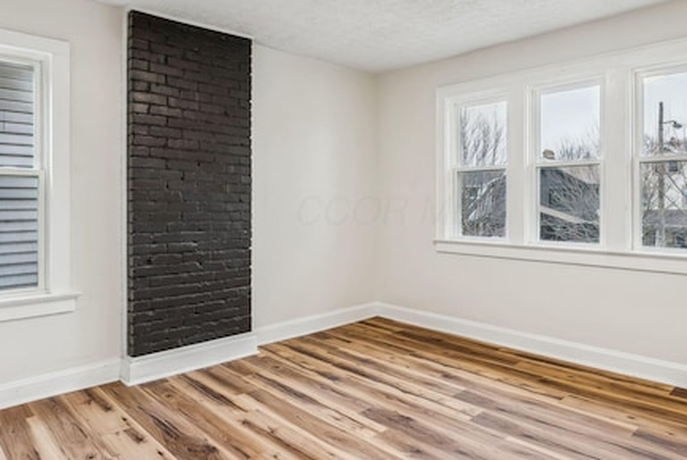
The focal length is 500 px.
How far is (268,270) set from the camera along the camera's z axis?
15.4 ft

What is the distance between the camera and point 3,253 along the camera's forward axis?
3.46m

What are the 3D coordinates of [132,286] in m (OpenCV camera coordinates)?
(-1.49, 0.39, 3.78)

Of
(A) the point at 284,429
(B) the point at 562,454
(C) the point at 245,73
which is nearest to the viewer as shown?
(B) the point at 562,454

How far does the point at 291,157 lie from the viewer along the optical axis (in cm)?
482

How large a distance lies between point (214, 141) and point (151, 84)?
62 cm

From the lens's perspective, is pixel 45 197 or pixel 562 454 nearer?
pixel 562 454

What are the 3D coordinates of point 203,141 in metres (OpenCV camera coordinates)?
(-1.09, -0.71, 4.08)

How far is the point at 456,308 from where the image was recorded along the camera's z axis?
4.77m

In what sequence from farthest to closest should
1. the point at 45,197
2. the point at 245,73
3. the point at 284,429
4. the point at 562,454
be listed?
the point at 245,73, the point at 45,197, the point at 284,429, the point at 562,454

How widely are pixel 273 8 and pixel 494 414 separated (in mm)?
3145

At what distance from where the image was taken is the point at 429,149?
4.95m

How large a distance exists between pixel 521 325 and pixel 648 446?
1.71 metres

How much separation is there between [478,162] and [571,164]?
3.14 feet

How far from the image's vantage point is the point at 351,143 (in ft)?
17.4

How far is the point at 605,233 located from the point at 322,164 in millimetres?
2706

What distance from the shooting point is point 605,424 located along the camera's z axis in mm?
2803

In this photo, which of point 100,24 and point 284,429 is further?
point 100,24

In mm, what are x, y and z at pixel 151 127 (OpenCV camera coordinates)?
(-1384, -756, 3801)

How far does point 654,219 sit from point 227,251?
3.33 metres

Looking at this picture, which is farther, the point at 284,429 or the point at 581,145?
the point at 581,145

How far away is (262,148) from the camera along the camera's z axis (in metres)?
4.60

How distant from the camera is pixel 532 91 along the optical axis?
409 cm
